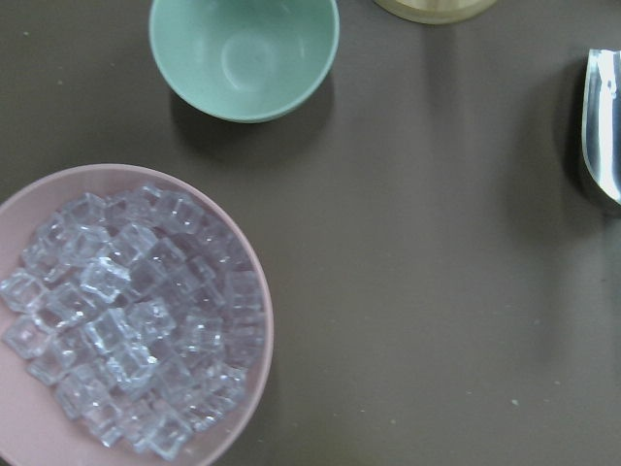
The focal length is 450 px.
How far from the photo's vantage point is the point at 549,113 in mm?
364

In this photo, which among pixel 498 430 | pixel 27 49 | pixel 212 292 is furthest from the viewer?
pixel 27 49

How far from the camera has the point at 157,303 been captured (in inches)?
12.22

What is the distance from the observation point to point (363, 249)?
1.185ft

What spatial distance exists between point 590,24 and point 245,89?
0.288 m

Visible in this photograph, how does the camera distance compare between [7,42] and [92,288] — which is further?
[7,42]

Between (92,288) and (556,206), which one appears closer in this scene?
(92,288)

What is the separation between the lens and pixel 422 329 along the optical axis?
0.356m

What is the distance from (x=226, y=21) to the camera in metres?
0.362

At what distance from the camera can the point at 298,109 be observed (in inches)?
14.53

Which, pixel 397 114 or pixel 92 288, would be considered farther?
pixel 397 114

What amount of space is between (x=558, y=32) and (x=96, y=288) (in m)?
0.411

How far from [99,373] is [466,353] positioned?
27.5 cm

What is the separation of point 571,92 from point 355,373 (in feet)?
0.939

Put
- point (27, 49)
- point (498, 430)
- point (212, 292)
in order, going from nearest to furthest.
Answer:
point (212, 292) < point (498, 430) < point (27, 49)

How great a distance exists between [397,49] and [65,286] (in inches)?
12.27

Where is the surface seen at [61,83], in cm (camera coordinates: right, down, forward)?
(-20.9, -12.4, 37.5)

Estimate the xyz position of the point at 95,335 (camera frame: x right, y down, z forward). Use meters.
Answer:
(-0.153, 0.073, 0.317)

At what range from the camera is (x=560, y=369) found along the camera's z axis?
35.2 cm

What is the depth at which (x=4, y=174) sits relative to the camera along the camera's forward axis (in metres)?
0.372

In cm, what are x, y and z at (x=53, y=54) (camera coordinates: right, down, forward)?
(-21.7, -14.9, 37.6)

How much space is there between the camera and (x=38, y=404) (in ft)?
0.980

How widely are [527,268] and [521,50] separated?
0.583 feet
